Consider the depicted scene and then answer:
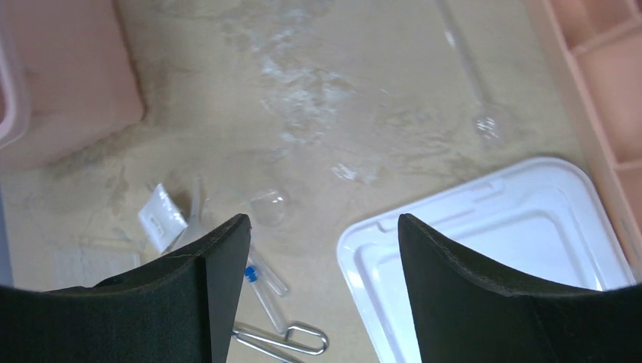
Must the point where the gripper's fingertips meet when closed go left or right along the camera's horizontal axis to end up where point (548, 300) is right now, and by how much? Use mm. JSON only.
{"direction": "right", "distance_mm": 35}

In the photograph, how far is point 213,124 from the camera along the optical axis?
0.371 metres

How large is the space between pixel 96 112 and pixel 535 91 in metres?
0.413

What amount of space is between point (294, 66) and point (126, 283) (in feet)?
0.957

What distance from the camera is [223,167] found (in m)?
0.374

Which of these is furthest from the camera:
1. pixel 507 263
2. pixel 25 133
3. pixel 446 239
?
pixel 25 133

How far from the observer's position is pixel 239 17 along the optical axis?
342 millimetres

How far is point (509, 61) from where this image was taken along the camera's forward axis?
0.847 feet

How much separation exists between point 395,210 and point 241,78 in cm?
21.3

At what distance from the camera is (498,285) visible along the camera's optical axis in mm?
69

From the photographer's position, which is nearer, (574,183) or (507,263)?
(574,183)

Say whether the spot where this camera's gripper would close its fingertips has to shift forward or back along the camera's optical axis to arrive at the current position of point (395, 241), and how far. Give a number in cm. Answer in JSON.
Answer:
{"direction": "forward", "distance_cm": 14.5}

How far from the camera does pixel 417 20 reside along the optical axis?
0.916ft

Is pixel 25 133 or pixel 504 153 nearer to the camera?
pixel 504 153

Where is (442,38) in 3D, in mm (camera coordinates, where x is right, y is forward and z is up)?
(97, 274, 124)

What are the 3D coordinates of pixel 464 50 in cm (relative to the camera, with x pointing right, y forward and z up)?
(11.3, 26.9, 11.3)

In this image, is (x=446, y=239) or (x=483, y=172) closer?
(x=446, y=239)

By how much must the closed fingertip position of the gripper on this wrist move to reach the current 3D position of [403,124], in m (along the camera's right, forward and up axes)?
(0.070, 0.145, 0.071)

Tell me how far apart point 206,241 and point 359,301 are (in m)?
0.239

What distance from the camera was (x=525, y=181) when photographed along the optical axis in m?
0.252

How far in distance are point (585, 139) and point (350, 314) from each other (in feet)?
0.830

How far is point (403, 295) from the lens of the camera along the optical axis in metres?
0.298

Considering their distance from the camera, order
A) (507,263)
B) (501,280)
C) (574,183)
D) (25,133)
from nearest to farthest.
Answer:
(501,280)
(574,183)
(507,263)
(25,133)

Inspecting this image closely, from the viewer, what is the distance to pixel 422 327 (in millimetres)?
114

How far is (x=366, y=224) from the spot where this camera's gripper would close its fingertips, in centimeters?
16.5

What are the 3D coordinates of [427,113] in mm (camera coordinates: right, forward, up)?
(87, 286, 64)

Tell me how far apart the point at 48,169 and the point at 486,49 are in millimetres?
608
